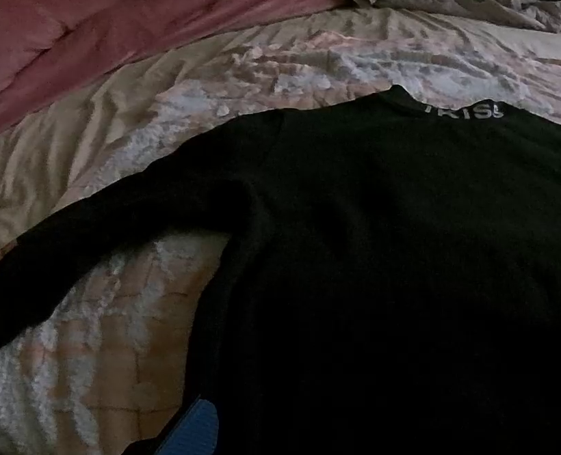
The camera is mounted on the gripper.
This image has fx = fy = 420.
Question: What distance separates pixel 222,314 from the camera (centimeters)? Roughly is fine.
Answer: 23

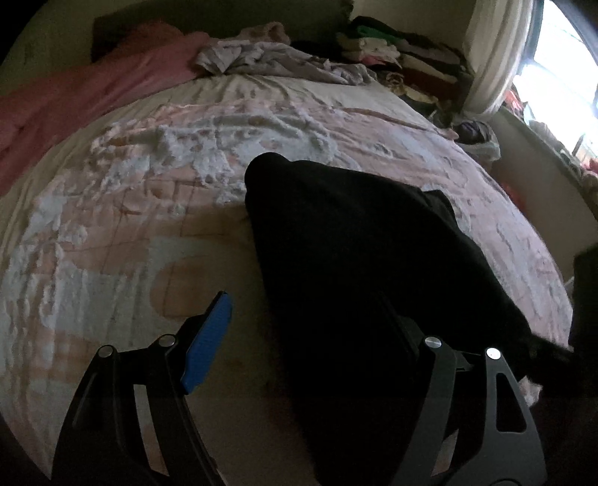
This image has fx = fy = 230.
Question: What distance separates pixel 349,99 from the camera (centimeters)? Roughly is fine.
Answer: 58

